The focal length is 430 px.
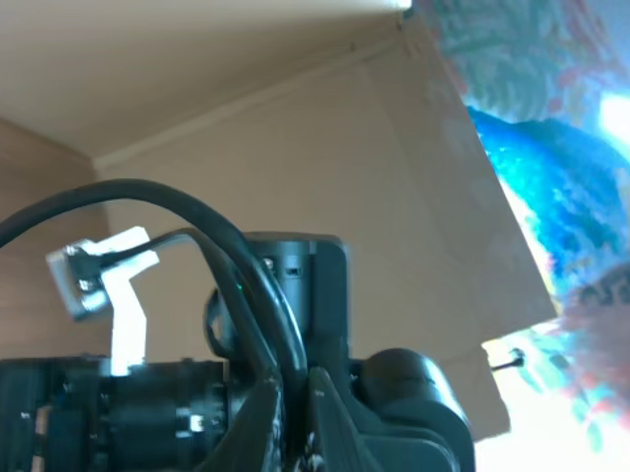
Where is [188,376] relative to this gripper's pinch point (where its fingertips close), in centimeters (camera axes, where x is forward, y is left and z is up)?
(11.7, 5.9, -3.7)

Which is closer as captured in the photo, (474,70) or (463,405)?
(463,405)

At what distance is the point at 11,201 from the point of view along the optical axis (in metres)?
0.678

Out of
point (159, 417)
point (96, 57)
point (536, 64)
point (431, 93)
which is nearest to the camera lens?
point (159, 417)

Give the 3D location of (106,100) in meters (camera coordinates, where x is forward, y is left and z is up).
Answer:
(0.775, 0.388, 0.253)

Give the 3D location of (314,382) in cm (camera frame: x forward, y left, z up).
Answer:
(8.2, 0.0, -2.8)

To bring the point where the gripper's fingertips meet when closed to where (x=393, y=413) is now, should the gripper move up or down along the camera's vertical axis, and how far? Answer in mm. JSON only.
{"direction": "down", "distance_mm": 48}

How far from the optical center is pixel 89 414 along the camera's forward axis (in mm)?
181

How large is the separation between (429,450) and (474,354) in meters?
0.687

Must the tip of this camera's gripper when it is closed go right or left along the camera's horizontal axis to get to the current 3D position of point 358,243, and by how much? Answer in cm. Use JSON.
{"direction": "right", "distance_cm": 9.2}

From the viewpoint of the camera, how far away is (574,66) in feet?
7.837

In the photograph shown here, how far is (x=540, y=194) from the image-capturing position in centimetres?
236.5

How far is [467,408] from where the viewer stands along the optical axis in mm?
805

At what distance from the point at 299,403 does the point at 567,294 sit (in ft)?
8.593

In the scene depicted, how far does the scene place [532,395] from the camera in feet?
7.771

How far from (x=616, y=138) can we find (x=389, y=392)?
8.867 feet

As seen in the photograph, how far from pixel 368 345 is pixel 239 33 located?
0.624m

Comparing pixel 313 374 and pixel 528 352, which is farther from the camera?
pixel 528 352

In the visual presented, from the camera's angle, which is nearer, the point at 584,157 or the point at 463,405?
the point at 463,405

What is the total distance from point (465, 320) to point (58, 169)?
0.849 meters

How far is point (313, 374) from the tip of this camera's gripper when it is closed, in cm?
1.1

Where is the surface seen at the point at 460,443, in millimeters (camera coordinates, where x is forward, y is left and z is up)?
(199, -67, -97)

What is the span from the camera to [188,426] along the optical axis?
20.2 cm

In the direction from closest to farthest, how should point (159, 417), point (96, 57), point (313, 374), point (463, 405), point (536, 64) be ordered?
point (313, 374), point (159, 417), point (96, 57), point (463, 405), point (536, 64)

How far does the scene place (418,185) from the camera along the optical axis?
0.852m

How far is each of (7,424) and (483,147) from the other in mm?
852

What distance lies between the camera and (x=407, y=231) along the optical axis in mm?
847
